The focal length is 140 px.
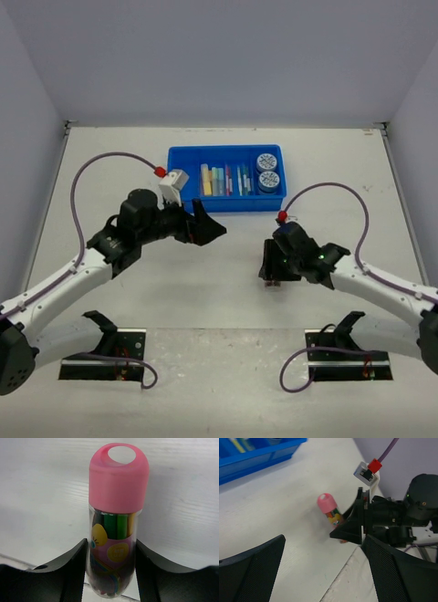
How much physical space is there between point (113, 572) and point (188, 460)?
0.137 metres

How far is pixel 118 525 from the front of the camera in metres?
0.089

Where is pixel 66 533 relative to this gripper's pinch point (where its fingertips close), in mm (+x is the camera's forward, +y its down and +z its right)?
(81, 2, -77)

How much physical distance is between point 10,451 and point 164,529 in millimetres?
263

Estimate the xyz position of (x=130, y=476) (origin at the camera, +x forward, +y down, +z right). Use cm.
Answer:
(7.5, -2.6, 1.0)

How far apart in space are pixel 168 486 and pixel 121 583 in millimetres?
118

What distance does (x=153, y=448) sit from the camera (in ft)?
0.485

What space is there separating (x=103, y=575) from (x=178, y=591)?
0.063m

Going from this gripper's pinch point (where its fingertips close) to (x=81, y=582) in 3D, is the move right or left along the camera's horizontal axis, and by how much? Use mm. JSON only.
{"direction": "left", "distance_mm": 22}

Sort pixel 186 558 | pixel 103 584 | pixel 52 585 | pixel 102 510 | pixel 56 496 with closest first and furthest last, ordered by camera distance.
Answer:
1. pixel 52 585
2. pixel 102 510
3. pixel 103 584
4. pixel 186 558
5. pixel 56 496

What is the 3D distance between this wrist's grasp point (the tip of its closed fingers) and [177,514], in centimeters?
8.6

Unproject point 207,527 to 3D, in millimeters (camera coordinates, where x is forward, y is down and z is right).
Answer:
(156, 7, 112)

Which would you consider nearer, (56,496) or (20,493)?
(56,496)

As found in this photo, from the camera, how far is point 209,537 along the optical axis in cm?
15.8

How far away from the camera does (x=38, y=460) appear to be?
20.0cm

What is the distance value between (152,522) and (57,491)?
0.488 feet

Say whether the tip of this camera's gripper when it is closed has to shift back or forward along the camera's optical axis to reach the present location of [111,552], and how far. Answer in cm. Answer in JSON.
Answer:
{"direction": "back", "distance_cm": 5.2}

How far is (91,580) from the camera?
11.2cm

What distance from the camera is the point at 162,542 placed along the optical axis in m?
0.179

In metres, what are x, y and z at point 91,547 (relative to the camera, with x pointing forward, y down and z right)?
(0.104, 0.019, -0.016)

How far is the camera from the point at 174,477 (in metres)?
0.150

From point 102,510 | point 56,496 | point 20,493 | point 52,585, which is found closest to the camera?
point 52,585

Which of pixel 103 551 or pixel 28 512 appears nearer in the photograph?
pixel 103 551

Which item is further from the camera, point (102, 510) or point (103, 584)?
point (103, 584)

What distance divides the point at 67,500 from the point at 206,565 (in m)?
0.201

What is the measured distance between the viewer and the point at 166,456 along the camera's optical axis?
0.146 metres

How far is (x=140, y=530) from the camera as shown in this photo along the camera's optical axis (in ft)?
0.602
